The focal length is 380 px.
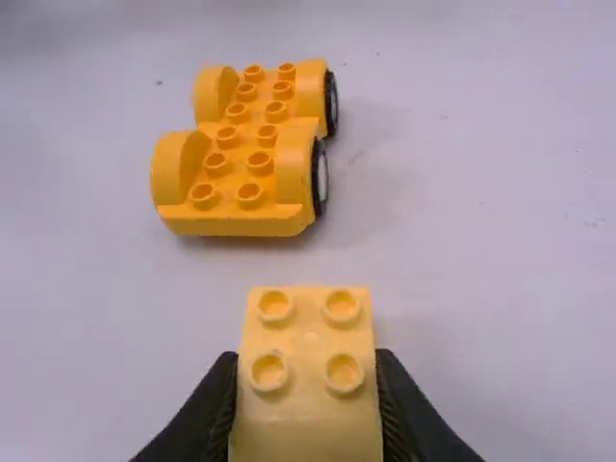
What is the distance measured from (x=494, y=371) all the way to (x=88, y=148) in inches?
8.26

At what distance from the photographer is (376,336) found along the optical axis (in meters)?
0.11

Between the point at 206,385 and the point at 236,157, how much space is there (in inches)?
3.54

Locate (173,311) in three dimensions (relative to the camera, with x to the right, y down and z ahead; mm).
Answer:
(-46, 26, 128)

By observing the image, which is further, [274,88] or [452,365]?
[274,88]

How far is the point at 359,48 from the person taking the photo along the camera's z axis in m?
0.23

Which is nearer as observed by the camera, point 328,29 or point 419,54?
point 419,54

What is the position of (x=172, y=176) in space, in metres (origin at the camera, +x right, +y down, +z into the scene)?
(-0.046, -0.020, 0.127)

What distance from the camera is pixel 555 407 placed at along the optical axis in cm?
9.5

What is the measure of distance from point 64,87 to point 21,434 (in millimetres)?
225

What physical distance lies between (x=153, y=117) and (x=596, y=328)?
0.22 meters

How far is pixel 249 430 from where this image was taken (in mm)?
81

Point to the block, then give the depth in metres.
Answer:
(310,357), 0.091 metres

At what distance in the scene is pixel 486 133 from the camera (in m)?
0.16

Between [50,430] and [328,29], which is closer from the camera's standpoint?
[50,430]

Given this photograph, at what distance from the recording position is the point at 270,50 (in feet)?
0.79

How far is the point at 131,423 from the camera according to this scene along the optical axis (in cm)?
10.6

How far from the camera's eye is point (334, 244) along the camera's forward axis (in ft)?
0.45
